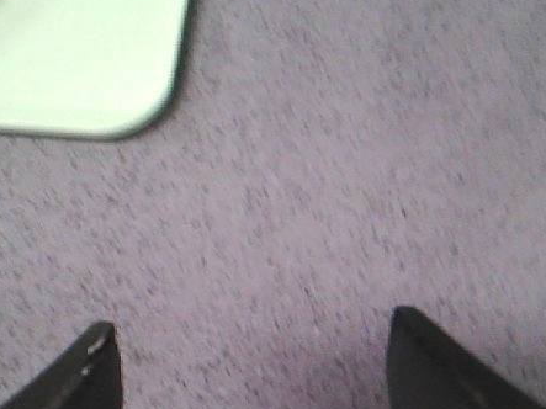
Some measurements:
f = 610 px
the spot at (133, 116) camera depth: 30 cm
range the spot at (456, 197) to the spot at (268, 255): 9 cm
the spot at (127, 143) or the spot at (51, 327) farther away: The spot at (127, 143)
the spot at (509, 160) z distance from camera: 29 cm
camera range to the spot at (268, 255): 27 cm
